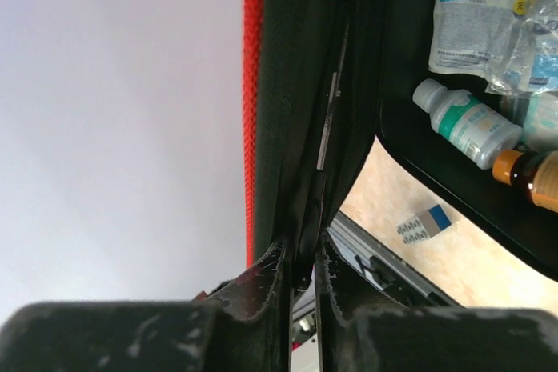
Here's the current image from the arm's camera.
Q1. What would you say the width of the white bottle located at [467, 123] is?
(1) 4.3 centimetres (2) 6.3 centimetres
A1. 1

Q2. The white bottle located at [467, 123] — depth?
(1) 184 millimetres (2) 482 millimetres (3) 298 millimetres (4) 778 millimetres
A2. 3

